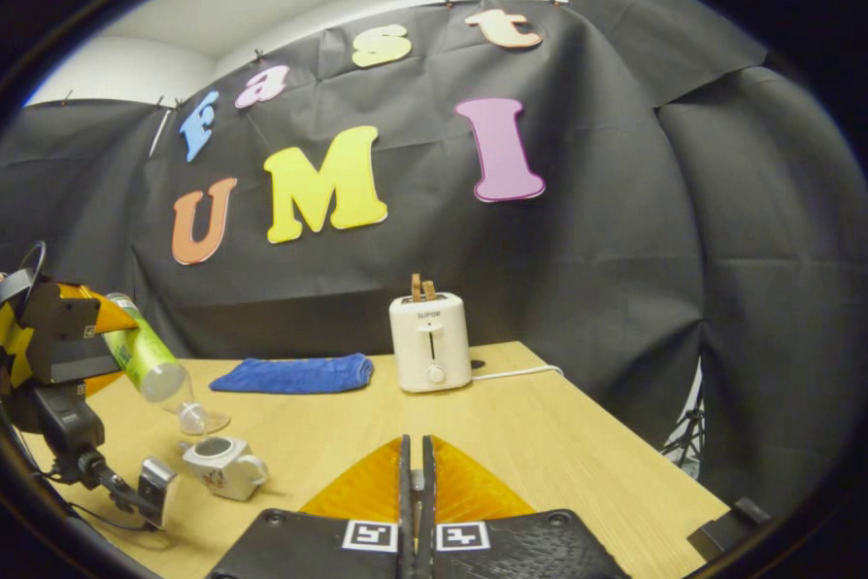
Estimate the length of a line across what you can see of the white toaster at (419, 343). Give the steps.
True size ~ 12.4 cm
Endpoints: (393, 347), (467, 338)
Apparent size = sqrt((467 - 393)**2 + (347 - 338)**2) = 75 px
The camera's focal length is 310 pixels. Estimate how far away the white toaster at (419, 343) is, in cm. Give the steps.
Distance from the camera = focal length * true size / apparent size = 310 * 12.4 / 75 = 51.3 cm
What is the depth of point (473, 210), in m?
0.668
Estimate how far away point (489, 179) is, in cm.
63.6
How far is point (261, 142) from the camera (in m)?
0.779
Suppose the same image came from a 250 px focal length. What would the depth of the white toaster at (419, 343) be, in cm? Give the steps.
Distance from the camera = focal length * true size / apparent size = 250 * 12.4 / 75 = 41.3 cm
